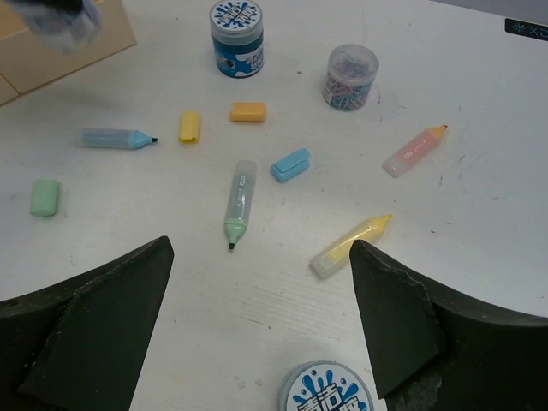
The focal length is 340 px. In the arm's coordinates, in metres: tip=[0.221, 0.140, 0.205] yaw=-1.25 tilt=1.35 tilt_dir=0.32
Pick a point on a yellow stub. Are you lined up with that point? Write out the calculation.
Yellow stub: at (189, 126)
Spot straight below the gripper: (267, 317)
Gap right in the picture ≈ -0.094 m
Gap up in the picture ≈ 0.211 m
Picture right, in the arm's axes = (cos(yaw), sin(yaw)) = (cos(-1.25), sin(-1.25)) = (0.315, -0.949)
Picture up, in the arm's axes = (-sin(yaw), cos(yaw)) = (0.949, 0.315)
Move = gap right × picture right + gap up × picture up = -0.094 × (0.315, -0.949) + 0.211 × (0.949, 0.315) = (0.171, 0.156) m
Target = tip + move = (0.221, 0.140) + (0.171, 0.156) = (0.392, 0.296) m
Length of the move = √(0.171² + 0.156²) = 0.231 m
Lined up (within 0.02 m)? 0.231 ≥ 0.02, so no
